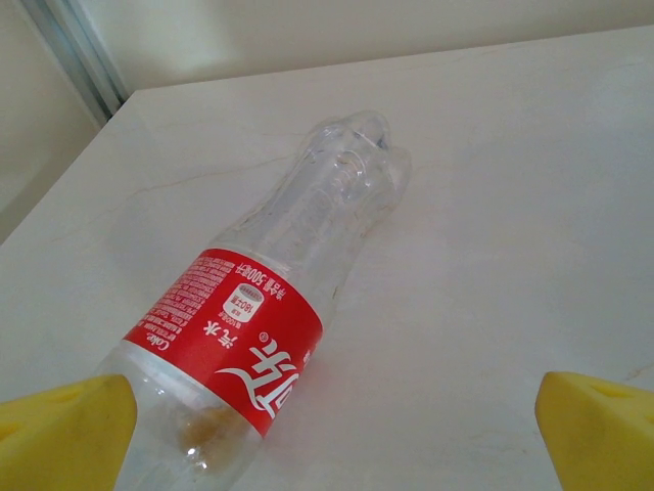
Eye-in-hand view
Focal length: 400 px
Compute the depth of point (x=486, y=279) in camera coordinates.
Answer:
19.8 centimeters
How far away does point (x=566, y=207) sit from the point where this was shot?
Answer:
22.2 centimeters
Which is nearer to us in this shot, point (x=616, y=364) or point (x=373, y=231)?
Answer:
point (x=616, y=364)
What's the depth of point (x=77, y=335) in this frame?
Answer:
21.6 centimeters
